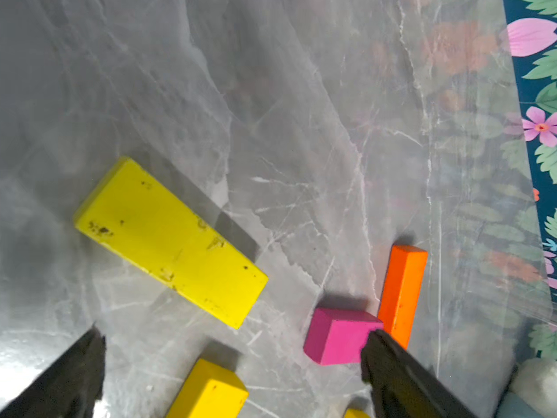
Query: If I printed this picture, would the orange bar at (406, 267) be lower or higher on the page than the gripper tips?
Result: Higher.
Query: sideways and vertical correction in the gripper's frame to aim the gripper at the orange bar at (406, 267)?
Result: Right 12.5 centimetres, down 7.0 centimetres.
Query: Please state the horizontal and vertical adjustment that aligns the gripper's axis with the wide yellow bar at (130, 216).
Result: Left 4.1 centimetres, up 2.6 centimetres.
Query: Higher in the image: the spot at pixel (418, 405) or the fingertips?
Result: The fingertips.
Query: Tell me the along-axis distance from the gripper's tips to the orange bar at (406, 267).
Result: ~10.7 centimetres.
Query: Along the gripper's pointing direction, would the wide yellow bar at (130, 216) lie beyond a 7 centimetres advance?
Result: No.
